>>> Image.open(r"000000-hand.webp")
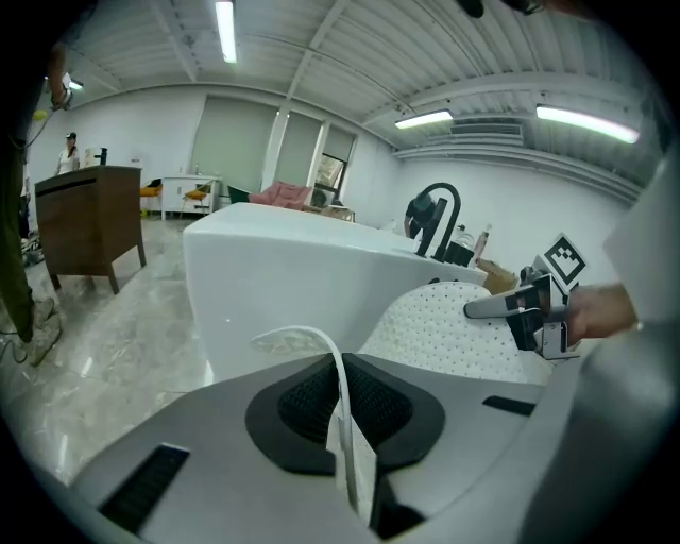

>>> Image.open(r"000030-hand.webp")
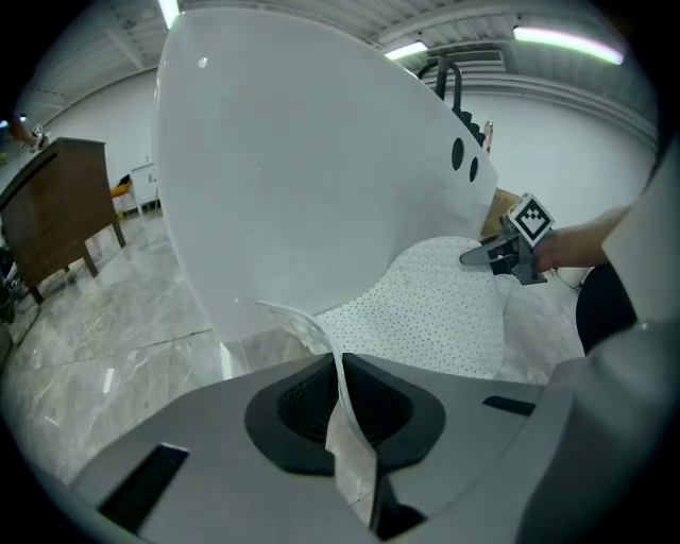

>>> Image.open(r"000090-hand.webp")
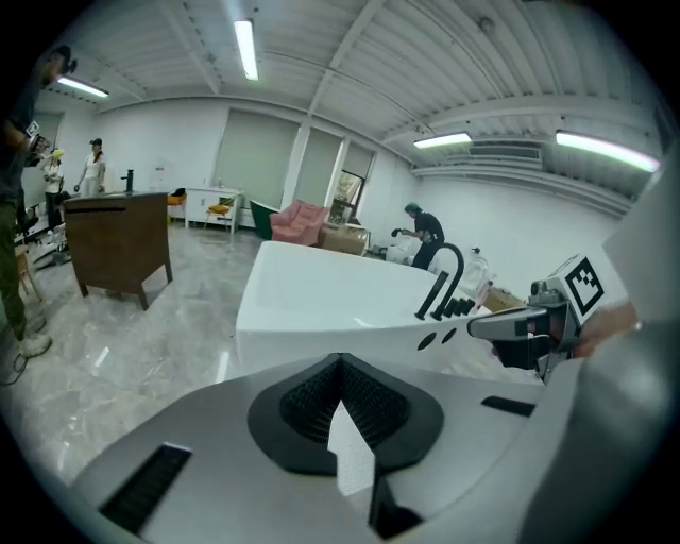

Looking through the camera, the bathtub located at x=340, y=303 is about 1131 mm away.
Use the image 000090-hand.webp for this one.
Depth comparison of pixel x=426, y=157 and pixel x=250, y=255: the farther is pixel x=426, y=157.
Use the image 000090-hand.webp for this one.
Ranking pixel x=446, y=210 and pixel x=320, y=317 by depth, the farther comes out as pixel x=446, y=210.
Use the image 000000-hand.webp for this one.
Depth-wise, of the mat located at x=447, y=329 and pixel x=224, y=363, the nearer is the mat located at x=447, y=329.
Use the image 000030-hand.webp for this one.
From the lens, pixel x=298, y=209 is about 238 mm away.
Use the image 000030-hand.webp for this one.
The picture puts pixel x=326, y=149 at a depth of 208 mm.
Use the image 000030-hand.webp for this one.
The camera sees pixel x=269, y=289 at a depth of 285 mm.
